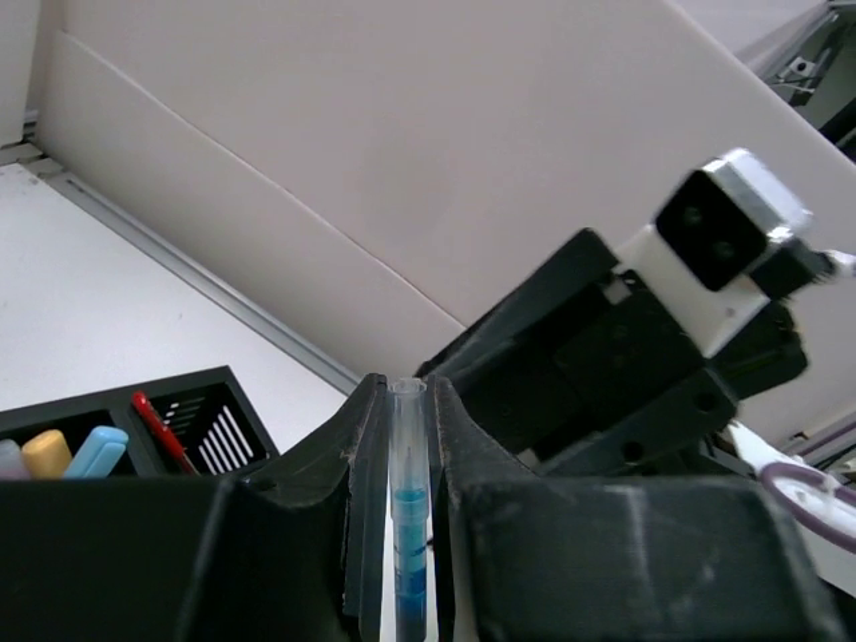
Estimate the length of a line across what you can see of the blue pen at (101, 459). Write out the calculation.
Real size: about 2.3 cm
Edges: (82, 446), (113, 467)
Apparent size = sqrt((113 - 82)^2 + (467 - 446)^2) = 37 px
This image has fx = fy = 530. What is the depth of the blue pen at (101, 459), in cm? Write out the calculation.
Distance = focal length * real size / apparent size = 530 * 2.3 / 37 = 32.9 cm
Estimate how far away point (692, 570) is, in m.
0.031
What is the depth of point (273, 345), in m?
0.680
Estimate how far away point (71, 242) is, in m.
0.590
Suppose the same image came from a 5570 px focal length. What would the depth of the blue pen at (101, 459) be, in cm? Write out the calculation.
Distance = focal length * real size / apparent size = 5570 * 2.3 / 37 = 346.2 cm
